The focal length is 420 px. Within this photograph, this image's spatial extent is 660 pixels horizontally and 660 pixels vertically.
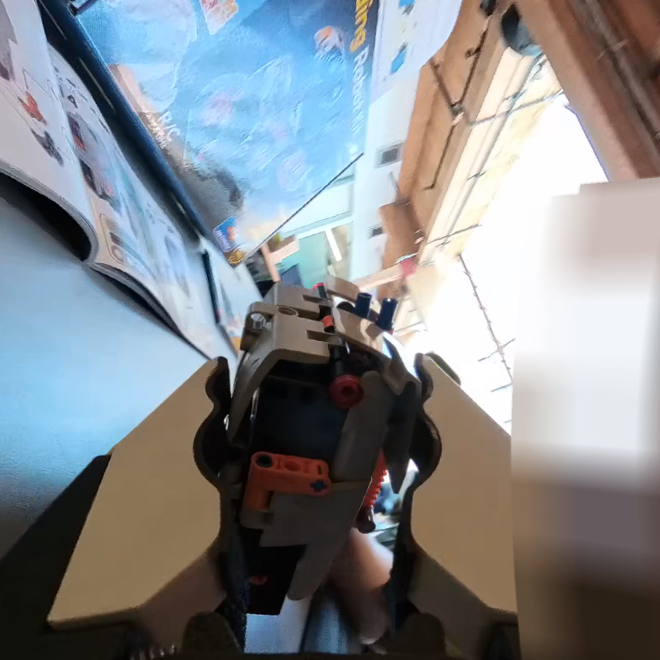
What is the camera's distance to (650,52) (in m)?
2.714

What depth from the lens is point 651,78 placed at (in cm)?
281.2

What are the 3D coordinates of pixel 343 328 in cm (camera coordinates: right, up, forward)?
(0.4, -0.2, 12.2)

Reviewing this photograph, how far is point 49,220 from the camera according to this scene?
0.167 metres

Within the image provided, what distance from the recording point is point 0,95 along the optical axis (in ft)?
0.468

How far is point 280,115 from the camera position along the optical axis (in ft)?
1.285

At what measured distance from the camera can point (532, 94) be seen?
4580 mm

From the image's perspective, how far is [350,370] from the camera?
0.111 meters

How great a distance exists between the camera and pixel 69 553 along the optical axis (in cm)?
6.4

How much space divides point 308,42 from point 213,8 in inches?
3.83

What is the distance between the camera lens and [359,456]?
0.375 ft

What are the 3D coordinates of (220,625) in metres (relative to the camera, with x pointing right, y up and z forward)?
(-0.016, -0.043, 0.053)

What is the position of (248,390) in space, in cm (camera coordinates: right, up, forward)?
(-2.2, -1.8, 10.8)
